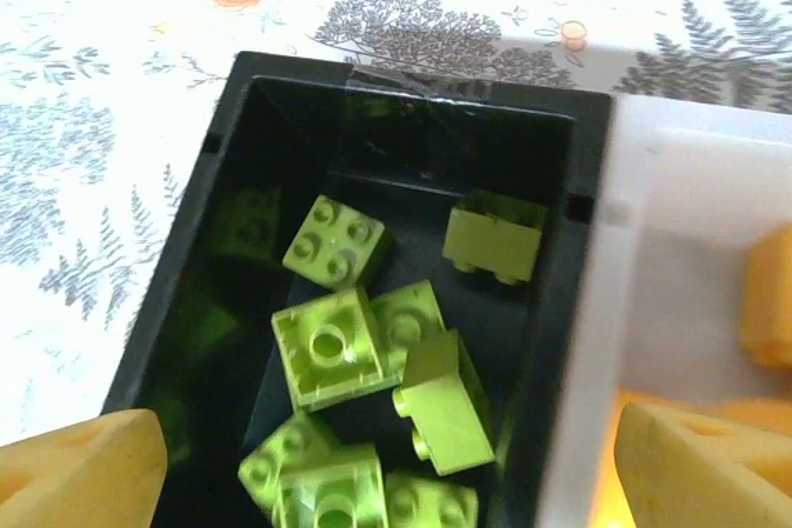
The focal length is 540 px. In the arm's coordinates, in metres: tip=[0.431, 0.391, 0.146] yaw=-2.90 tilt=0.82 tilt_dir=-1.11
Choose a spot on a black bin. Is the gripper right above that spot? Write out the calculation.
Black bin: pixel (393, 93)
Where the gripper would land: (449, 430)
Gap right in the picture ≈ -0.006 m
Gap up in the picture ≈ 0.097 m
Picture right, in the arm's axes = (cos(yaw), sin(yaw)) = (cos(-2.90), sin(-2.90)) = (-0.971, -0.239)
Picture up, in the arm's axes = (-sin(yaw), cos(yaw)) = (0.239, -0.971)
Move = gap right × picture right + gap up × picture up = -0.006 × (-0.971, -0.239) + 0.097 × (0.239, -0.971) = (0.029, -0.093) m
New position = tip + move = (0.431, 0.391) + (0.029, -0.093) = (0.460, 0.298) m
Length of the move = √(0.029² + (-0.093)²) = 0.097 m
Lined up (within 0.02 m)? 0.097 ≥ 0.02, so no
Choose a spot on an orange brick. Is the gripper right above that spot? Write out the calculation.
Orange brick: pixel (787, 297)
Where the gripper would land: (449, 430)
Gap right in the picture ≈ 0.106 m
Gap up in the picture ≈ 0.037 m
Picture right, in the arm's axes = (cos(yaw), sin(yaw)) = (cos(-2.90), sin(-2.90)) = (-0.971, -0.239)
Picture up, in the arm's axes = (-sin(yaw), cos(yaw)) = (0.239, -0.971)
Move = gap right × picture right + gap up × picture up = 0.106 × (-0.971, -0.239) + 0.037 × (0.239, -0.971) = (-0.094, -0.061) m
New position = tip + move = (0.431, 0.391) + (-0.094, -0.061) = (0.337, 0.330) m
Length of the move = √((-0.094)² + (-0.061)²) = 0.112 m
Lined up (within 0.02 m)? 0.112 ≥ 0.02, so no
